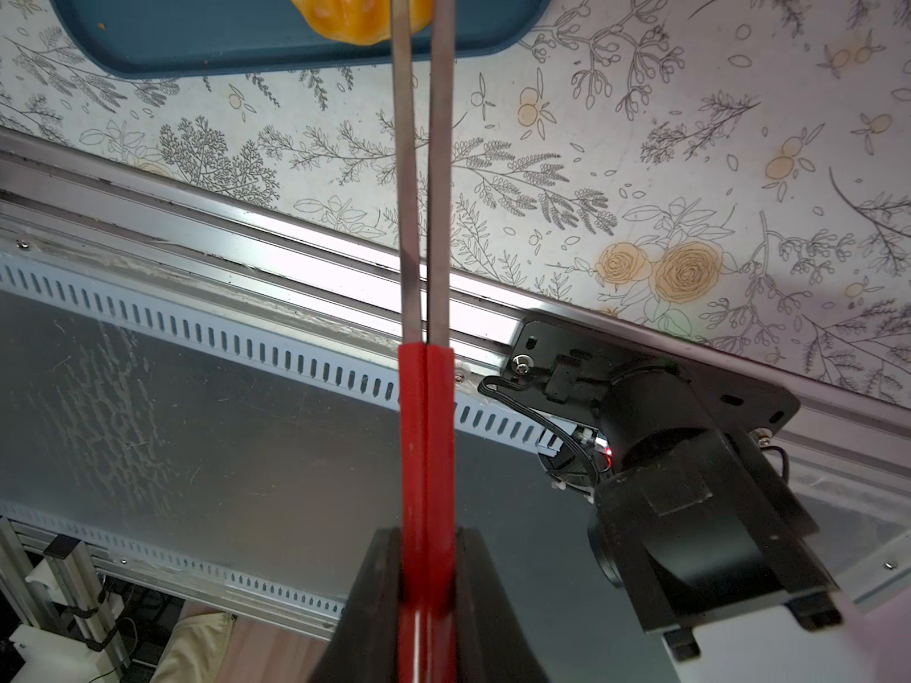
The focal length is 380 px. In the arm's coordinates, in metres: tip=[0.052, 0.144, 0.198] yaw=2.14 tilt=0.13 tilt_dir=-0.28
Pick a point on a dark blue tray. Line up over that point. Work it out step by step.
Dark blue tray: pixel (146, 38)
Where the gripper would land: (449, 257)
Error right in the image ≈ -0.181 m
Error up in the image ≈ 0.114 m
Image right, in the arm's axes = (cos(yaw), sin(yaw)) = (cos(2.14), sin(2.14)) = (-0.539, 0.842)
Image up, in the arm's axes = (-sin(yaw), cos(yaw)) = (-0.842, -0.539)
Move = error right · image right + error up · image up = -0.181 · (-0.539, 0.842) + 0.114 · (-0.842, -0.539) = (0.002, -0.214) m
Goal = tip + move = (0.052, 0.144) + (0.002, -0.214) = (0.054, -0.070) m
Distance to move = √(0.002² + (-0.214)²) = 0.214 m
Lined up before moving (within 0.02 m)? 0.214 ≥ 0.02, so no
